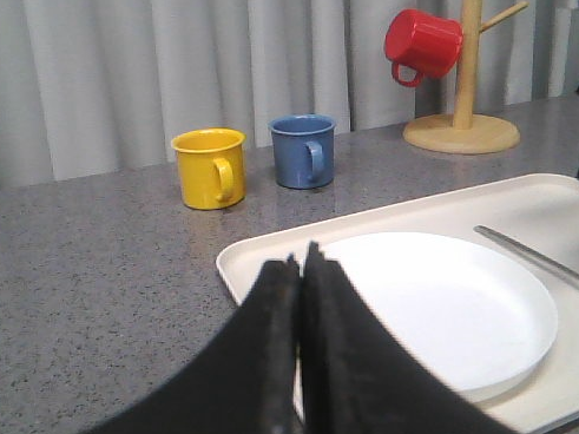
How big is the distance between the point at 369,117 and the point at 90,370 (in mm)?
579

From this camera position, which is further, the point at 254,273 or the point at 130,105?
the point at 130,105

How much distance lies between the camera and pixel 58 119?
0.69m

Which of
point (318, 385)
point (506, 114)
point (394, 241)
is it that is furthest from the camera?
point (506, 114)

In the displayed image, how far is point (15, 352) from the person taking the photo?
1.345 ft

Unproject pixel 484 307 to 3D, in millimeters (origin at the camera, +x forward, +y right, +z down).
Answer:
(414, 138, 63)

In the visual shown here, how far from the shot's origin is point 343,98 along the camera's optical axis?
810 mm

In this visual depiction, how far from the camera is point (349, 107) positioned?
2.733 feet

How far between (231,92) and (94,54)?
7.06 inches

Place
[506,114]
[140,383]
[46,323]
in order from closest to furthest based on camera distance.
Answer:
[140,383]
[46,323]
[506,114]

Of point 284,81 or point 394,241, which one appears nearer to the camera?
point 394,241

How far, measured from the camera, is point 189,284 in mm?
476

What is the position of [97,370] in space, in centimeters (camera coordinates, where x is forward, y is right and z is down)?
(38.6, -12.3, 9.8)

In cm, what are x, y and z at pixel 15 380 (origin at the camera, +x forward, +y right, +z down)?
(38.3, -17.3, 10.2)

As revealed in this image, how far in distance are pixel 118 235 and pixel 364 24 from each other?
0.45 m

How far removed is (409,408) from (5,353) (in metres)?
0.41

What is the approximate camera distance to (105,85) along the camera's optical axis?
27.59 inches

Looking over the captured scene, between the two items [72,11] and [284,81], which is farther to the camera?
[284,81]

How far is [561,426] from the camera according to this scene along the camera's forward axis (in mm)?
320

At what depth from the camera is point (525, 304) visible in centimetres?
40.1

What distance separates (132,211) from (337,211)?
21.8 centimetres

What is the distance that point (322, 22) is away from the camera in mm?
757

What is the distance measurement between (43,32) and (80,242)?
257mm
